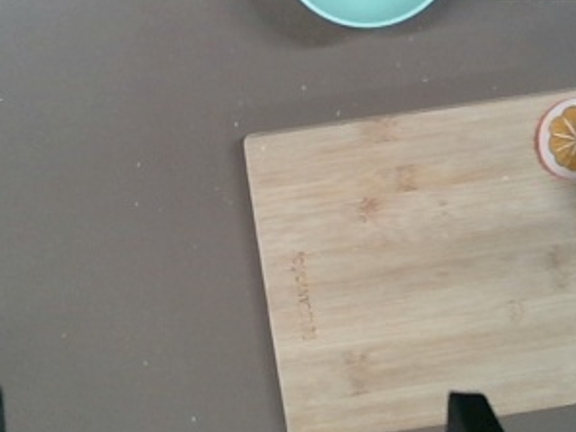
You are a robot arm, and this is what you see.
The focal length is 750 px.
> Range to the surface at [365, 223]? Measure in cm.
About 54.1 centimetres from the camera.
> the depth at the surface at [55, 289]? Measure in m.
I'd estimate 0.562 metres.
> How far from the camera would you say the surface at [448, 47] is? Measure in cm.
The camera is 52.5 centimetres from the surface at [448, 47].
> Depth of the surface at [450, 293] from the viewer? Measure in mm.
557 millimetres from the camera.
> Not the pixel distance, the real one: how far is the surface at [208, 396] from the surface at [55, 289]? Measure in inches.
roughly 5.5 inches
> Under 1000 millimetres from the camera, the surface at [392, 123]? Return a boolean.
True
